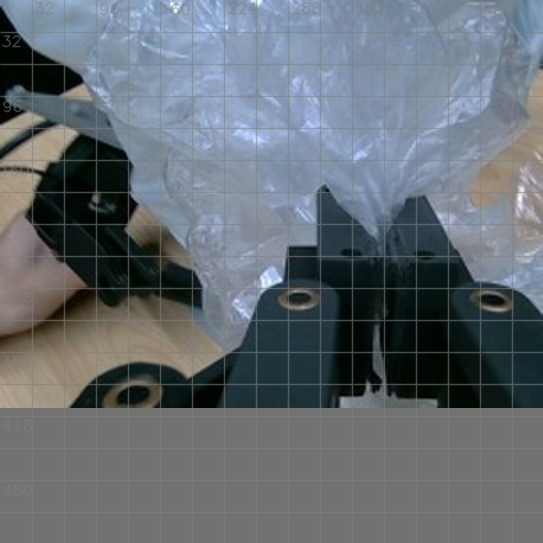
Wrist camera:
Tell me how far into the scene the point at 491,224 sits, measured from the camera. 13.1 cm.
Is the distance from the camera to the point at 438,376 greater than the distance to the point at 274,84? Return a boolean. False
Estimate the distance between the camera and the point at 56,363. 34.9 cm.
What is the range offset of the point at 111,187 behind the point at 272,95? 18.5 cm.
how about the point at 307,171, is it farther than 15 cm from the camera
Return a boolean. False
